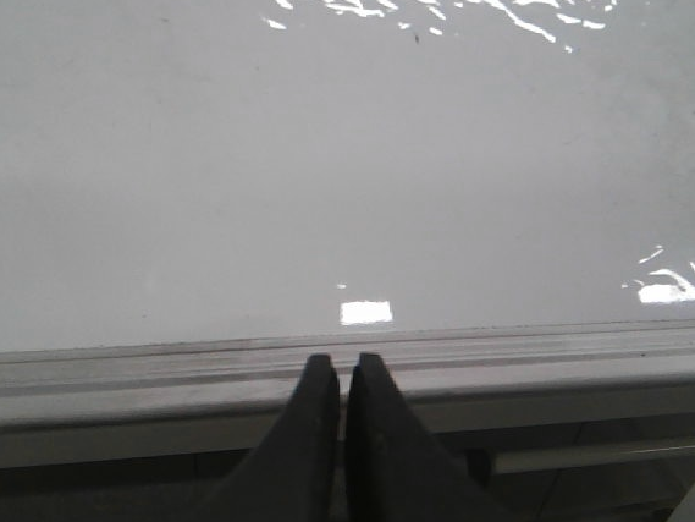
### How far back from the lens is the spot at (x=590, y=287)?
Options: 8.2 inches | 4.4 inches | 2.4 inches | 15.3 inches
8.2 inches

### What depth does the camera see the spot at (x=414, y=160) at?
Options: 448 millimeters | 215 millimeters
215 millimeters

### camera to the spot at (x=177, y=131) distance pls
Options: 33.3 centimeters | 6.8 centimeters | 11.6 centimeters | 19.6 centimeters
19.6 centimeters

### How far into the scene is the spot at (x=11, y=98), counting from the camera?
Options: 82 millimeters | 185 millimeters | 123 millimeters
185 millimeters

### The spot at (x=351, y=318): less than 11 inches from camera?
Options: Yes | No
Yes

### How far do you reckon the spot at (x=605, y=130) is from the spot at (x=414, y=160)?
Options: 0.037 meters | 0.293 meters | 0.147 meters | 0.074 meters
0.074 meters

